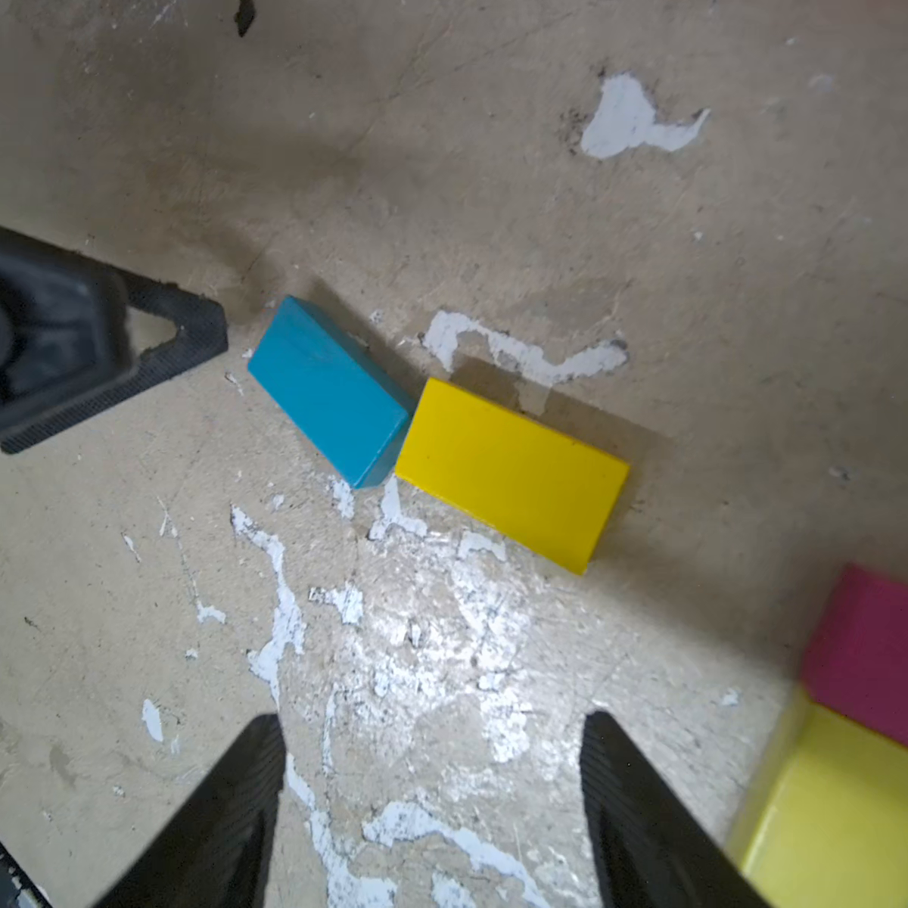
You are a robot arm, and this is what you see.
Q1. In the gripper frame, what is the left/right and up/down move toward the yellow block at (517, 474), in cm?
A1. 2.4 cm to the right, 2.1 cm up

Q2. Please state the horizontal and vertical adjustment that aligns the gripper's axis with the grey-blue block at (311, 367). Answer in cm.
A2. 3.9 cm to the left, 3.6 cm up

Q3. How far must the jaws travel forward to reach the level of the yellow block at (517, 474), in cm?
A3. about 5.9 cm

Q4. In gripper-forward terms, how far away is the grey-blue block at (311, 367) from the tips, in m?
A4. about 0.098 m

